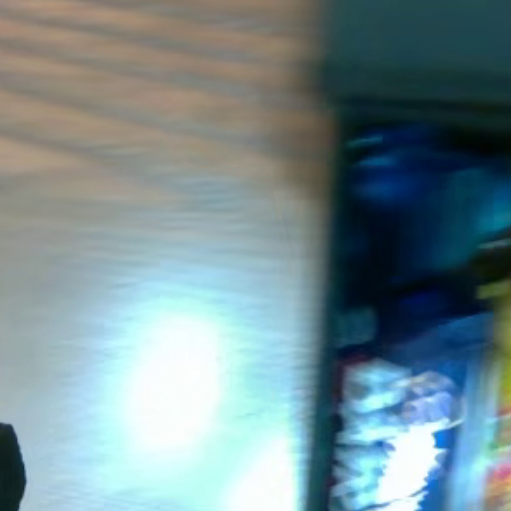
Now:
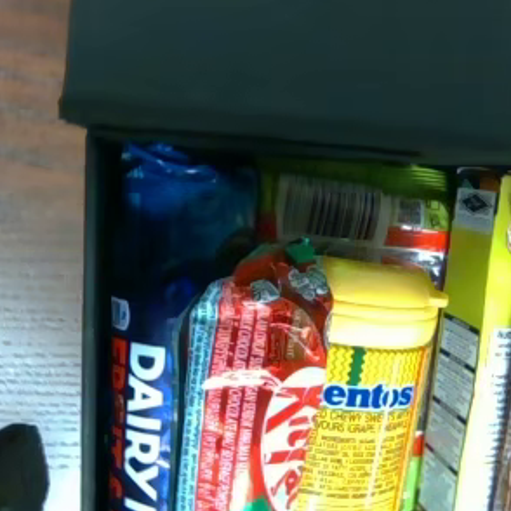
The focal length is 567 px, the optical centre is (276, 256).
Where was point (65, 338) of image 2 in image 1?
[279, 338]
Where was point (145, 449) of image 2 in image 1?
[363, 486]
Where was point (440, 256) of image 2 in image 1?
out of view
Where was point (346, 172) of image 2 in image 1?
out of view
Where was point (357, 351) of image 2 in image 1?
out of view
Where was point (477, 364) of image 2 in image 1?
out of view
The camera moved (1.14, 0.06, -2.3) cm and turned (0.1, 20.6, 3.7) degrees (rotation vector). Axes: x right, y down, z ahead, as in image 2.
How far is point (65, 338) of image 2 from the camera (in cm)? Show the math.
In image 1: (279, 338)
Lens distortion: small
Corrected for the turn = (279, 338) rotated by (-0.1, -20.6, -3.7) degrees = (72, 351)
Parallax in y = 351 - 338 = 13 px
Pixels from centre = 351 - 256 = 95 px
Depth = (focal length · move down - pixels from centre · move ahead) / parallax = (567 · 0.06 - 95 · (-2.3)) / 13 = (34.02 - (-218.5)) / 13 = 252.52 / 13 = 19.4 cm
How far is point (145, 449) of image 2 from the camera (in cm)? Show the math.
In image 1: (363, 486)
Lens distortion: small
Corrected for the turn = (363, 486) rotated by (-0.1, -20.6, -3.7) degrees = (172, 489)
Parallax in y = 489 - 449 = 40 px
Pixels from centre = 489 - 256 = 233 px
Depth = (focal length · move down - pixels from centre · move ahead) / parallax = (567 · 0.06 - 233 · (-2.3)) / 40 = (34.02 - (-535.9)) / 40 = 569.92 / 40 = 14.2 cm
